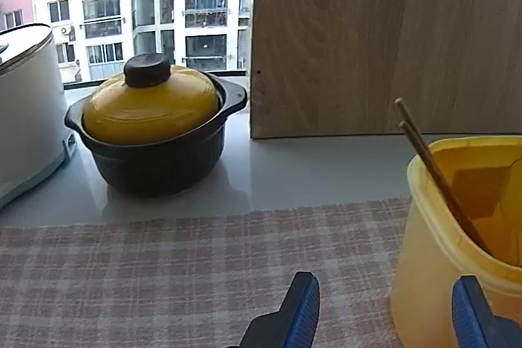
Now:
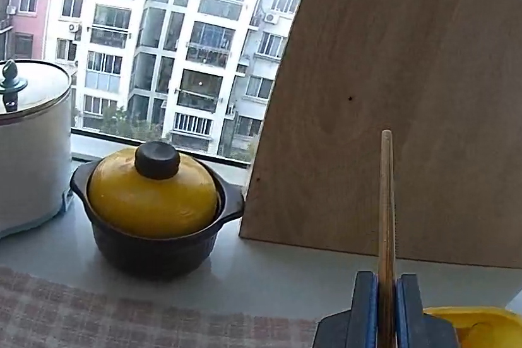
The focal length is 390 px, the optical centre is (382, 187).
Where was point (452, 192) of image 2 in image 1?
[467, 55]
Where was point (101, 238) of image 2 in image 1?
[103, 164]
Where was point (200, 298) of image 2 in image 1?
[214, 203]
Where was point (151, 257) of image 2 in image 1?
[155, 168]
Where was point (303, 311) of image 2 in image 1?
[329, 196]
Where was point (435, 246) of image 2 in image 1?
[461, 117]
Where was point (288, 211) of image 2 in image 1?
[297, 100]
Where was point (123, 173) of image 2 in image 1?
[117, 94]
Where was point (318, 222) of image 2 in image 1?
[331, 107]
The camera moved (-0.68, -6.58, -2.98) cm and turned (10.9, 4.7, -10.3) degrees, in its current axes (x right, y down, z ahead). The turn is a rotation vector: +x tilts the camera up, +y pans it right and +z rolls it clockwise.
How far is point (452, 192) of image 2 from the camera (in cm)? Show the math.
Same point in image 1: (467, 55)
Lens distortion: too large to triangulate
Depth ≈ 53.9 cm
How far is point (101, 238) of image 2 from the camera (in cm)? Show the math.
Same point in image 1: (103, 164)
Lens distortion: too large to triangulate
Depth ≈ 31.0 cm
